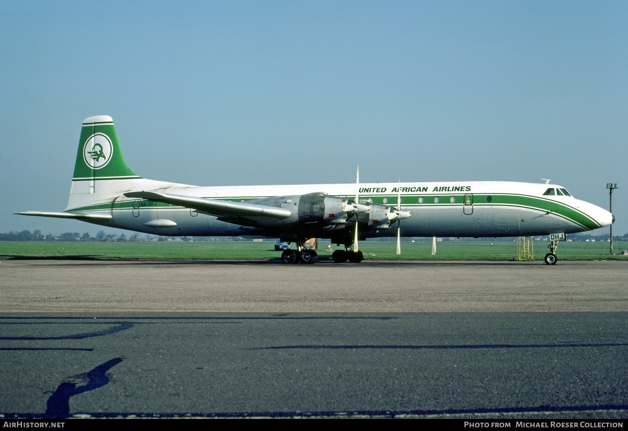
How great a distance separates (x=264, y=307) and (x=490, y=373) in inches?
243

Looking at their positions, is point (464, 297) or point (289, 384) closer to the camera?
point (289, 384)

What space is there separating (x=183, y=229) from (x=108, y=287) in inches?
765

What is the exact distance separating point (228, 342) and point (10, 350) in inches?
99.3

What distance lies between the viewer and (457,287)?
50.6ft

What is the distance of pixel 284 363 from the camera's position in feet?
19.4

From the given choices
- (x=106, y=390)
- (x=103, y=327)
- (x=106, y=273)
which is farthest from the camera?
(x=106, y=273)

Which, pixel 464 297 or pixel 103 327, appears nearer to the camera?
pixel 103 327

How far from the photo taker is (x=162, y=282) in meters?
17.3

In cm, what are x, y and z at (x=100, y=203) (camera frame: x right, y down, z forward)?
(-1401, -75, 3678)

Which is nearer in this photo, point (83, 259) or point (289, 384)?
point (289, 384)

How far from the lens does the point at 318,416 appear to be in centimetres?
424

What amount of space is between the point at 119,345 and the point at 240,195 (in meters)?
27.5

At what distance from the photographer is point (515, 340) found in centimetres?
713

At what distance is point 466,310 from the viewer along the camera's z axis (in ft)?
34.0

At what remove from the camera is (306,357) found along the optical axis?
6.19 m

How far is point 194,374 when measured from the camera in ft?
17.9

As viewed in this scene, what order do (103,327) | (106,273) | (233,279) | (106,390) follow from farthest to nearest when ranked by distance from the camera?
(106,273) → (233,279) → (103,327) → (106,390)

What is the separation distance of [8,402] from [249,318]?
498 centimetres

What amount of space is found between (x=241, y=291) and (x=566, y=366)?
9.62 metres

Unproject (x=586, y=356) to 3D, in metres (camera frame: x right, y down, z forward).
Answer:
(2.97, 1.54, 6.11)

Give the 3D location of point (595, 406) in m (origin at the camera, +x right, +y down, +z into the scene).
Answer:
(2.22, 1.50, 4.41)

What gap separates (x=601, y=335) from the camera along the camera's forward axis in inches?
291
